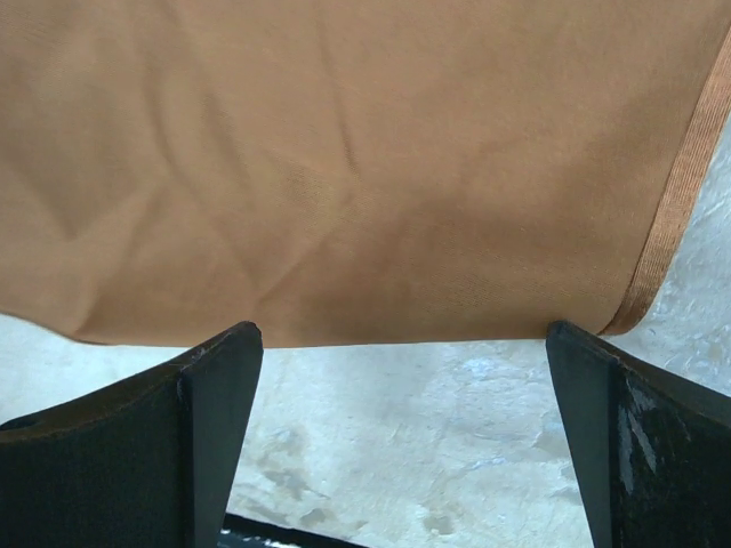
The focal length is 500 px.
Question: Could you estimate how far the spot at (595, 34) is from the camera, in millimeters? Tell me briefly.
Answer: Seen from the camera, the spot at (595, 34) lies at a depth of 133 millimeters.

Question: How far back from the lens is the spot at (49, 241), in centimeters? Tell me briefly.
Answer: The distance from the camera to the spot at (49, 241) is 20.4 centimeters.

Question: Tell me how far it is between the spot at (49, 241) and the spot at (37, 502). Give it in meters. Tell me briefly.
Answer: Measured in 3D, the distance from the spot at (49, 241) to the spot at (37, 502) is 0.167 meters.

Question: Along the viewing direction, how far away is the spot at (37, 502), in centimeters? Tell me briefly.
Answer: The spot at (37, 502) lies at roughly 6.4 centimeters from the camera.

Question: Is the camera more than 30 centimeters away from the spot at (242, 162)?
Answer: No.

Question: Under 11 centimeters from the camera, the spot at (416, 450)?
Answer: No.

